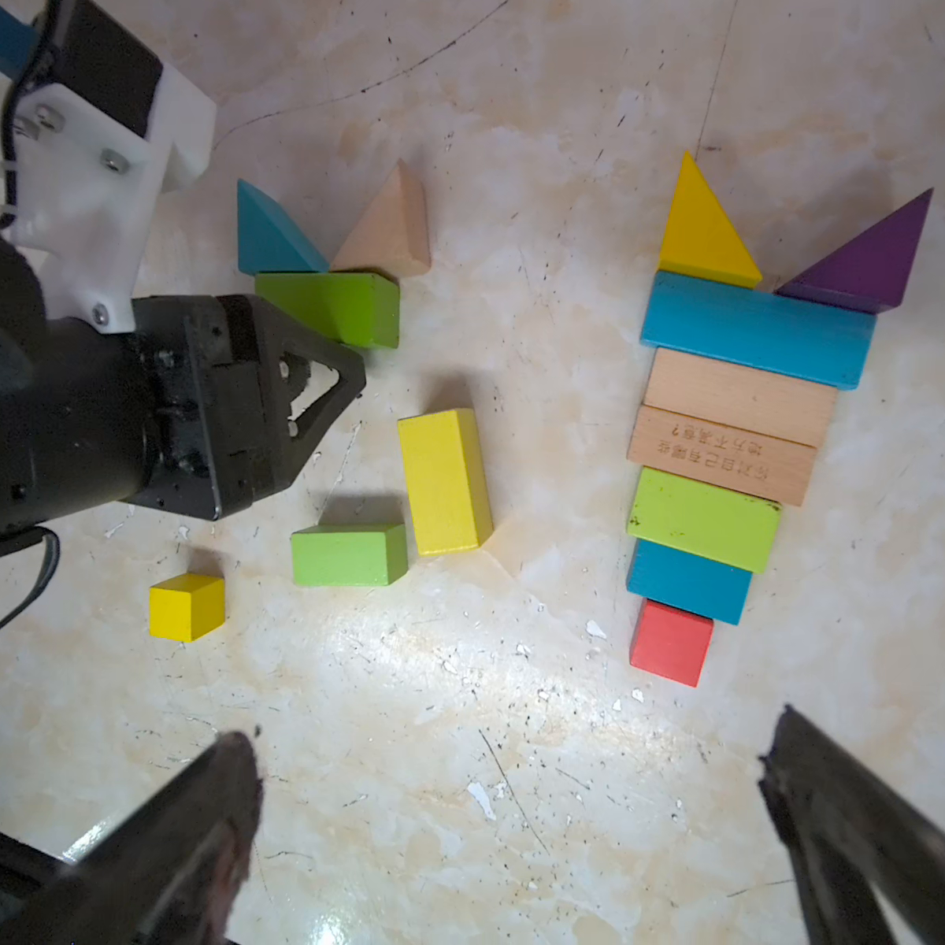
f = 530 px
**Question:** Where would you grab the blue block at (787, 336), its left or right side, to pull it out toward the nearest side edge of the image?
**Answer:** right

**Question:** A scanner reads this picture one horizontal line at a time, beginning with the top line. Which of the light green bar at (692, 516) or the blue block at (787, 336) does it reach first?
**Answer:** the blue block

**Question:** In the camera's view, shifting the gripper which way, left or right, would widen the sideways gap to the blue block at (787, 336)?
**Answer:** left

